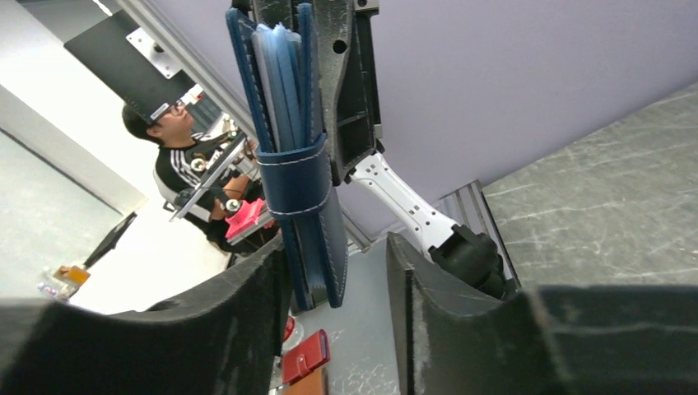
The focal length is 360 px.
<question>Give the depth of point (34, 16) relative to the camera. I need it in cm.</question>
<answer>281.2</answer>
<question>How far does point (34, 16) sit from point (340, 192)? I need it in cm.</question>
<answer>350.1</answer>
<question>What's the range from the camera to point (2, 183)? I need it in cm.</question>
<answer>233.0</answer>
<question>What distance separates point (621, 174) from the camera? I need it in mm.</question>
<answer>589</answer>
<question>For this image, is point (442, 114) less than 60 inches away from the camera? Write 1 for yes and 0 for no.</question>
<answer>1</answer>
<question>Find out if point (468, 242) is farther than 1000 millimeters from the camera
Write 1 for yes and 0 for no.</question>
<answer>0</answer>
